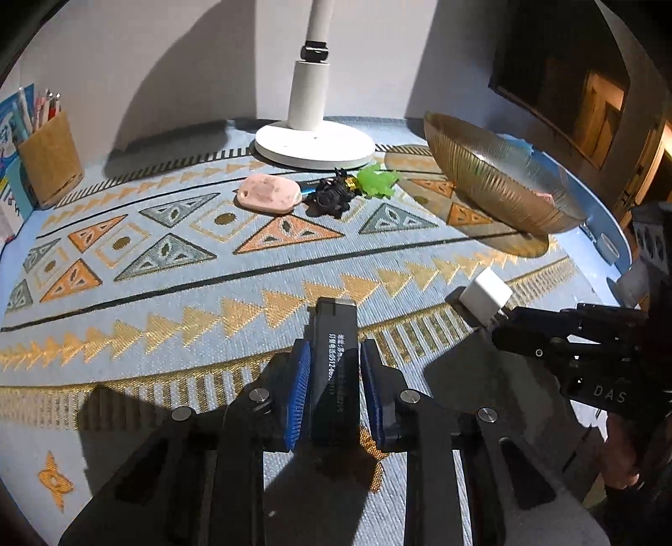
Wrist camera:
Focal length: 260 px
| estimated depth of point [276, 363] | 12.6 cm |
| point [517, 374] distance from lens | 14.1 cm |
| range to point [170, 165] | 24.8 cm |
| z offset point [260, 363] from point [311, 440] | 2.9 cm |
